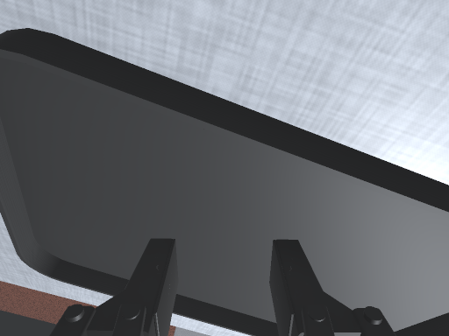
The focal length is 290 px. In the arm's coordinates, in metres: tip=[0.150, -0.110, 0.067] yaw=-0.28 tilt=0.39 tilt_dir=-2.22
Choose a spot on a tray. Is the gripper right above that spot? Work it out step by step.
Tray: pixel (204, 193)
Going straight down, the gripper lands at: (233, 203)
Error right in the picture ≈ -0.014 m
Error up in the picture ≈ 0.004 m
Picture right, in the arm's axes = (cos(yaw), sin(yaw)) = (cos(-0.28), sin(-0.28)) = (0.961, -0.276)
Picture up, in the arm's axes = (-sin(yaw), cos(yaw)) = (0.276, 0.961)
Move = error right × picture right + error up × picture up = -0.014 × (0.961, -0.276) + 0.004 × (0.276, 0.961) = (-0.012, 0.008) m
Goal = tip + move = (0.150, -0.110) + (-0.012, 0.008) = (0.138, -0.102) m
Length of the move = √((-0.012)² + 0.008²) = 0.014 m
Lined up (within 0.02 m)? 0.014 < 0.02, so yes
